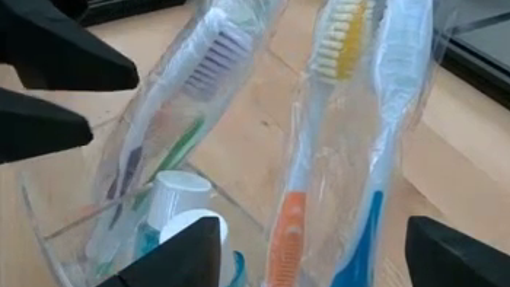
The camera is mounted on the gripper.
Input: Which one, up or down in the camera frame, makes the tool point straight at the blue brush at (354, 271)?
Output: Should be down.
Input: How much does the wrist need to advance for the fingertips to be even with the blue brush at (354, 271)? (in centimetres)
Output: Approx. 1.8cm.
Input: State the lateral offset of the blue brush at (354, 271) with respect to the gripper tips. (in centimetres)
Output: That's 1.4cm right.
